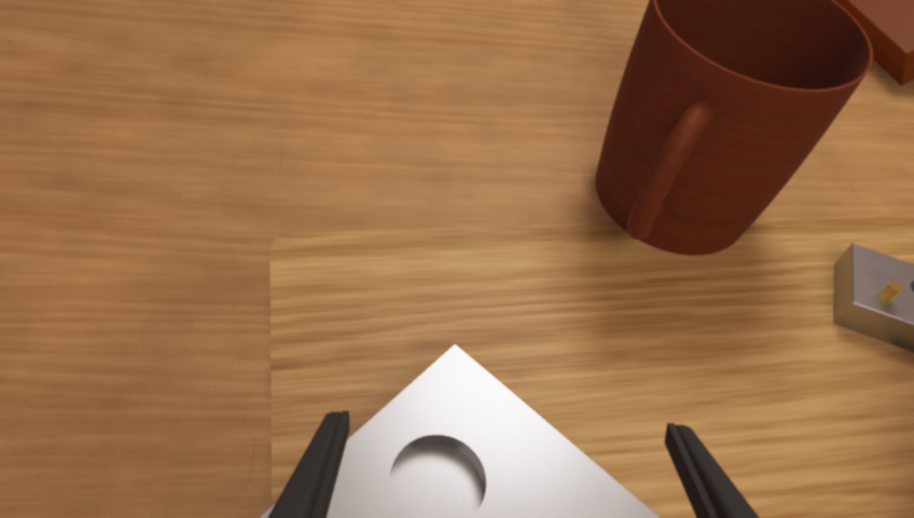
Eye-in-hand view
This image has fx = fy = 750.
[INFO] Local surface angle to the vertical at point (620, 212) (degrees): 7
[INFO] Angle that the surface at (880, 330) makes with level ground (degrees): 90
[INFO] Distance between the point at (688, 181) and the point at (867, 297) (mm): 104
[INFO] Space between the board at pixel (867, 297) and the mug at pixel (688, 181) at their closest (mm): 46
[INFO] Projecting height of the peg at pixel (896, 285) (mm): 10
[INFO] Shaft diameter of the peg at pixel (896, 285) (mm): 6
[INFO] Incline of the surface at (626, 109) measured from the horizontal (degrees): 87
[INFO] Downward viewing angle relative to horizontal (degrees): 50
